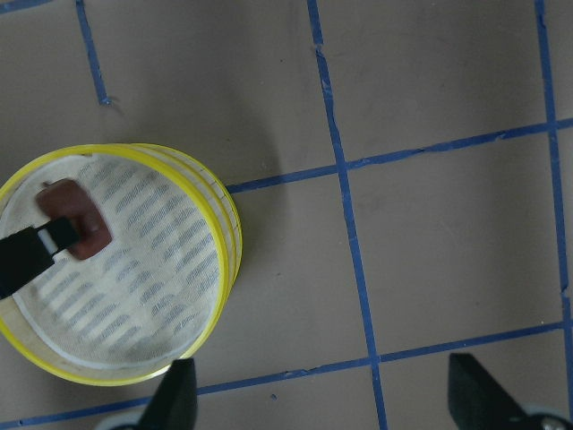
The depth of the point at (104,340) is 41 centimetres.
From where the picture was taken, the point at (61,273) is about 40 centimetres away.
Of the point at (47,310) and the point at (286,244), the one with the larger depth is the point at (286,244).
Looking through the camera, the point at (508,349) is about 51 centimetres away.
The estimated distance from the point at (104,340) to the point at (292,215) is 23 centimetres.
